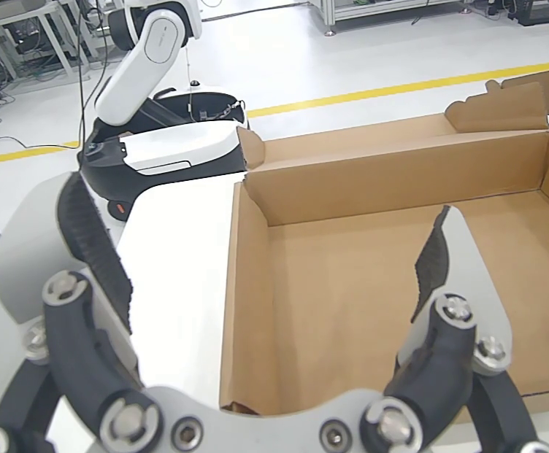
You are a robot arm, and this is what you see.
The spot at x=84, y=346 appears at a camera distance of 0.2 ft.
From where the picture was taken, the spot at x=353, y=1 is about 8.7 ft away.
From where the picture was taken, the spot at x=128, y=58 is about 3.8 ft away.
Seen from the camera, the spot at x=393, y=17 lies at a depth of 8.7 ft.
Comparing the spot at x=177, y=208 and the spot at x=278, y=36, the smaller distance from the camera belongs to the spot at x=177, y=208.
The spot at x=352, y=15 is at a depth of 8.6 ft.
